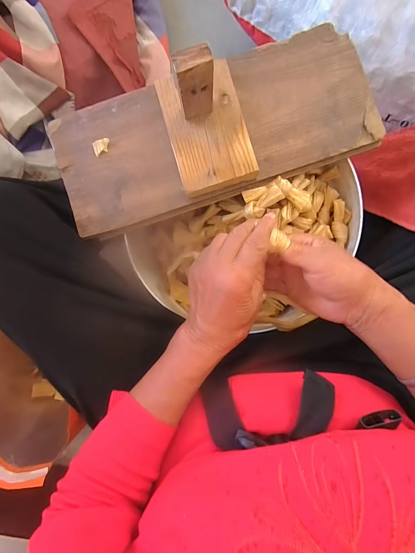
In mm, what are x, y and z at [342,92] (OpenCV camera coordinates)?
(163, -221, 368)

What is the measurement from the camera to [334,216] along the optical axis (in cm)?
40.4

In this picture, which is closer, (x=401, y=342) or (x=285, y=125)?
(x=401, y=342)

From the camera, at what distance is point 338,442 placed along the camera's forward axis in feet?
0.74

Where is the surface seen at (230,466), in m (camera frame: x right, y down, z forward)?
(0.017, 0.143, 0.230)

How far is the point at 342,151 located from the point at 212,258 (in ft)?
0.72

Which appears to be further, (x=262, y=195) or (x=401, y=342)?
(x=262, y=195)

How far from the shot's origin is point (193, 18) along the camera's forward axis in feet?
2.27

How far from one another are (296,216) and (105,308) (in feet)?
0.85

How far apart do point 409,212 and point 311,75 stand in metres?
0.21

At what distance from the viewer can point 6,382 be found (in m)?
0.52

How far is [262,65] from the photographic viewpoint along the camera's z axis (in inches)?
14.55

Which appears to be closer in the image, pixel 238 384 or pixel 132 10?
pixel 238 384

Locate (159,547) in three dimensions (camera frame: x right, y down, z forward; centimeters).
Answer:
(-3.2, 18.0, 20.3)

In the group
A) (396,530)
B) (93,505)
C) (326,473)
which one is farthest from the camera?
(93,505)

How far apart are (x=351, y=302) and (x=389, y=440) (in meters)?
0.11

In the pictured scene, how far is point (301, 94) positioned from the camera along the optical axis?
37.0 cm

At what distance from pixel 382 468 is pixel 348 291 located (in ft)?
0.45

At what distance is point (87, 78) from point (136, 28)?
179mm

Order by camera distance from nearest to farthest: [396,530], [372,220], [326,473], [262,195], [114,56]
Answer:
[396,530], [326,473], [262,195], [372,220], [114,56]

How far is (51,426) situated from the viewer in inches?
20.69

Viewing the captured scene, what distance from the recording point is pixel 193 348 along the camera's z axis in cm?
29.5

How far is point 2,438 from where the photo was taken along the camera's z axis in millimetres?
458
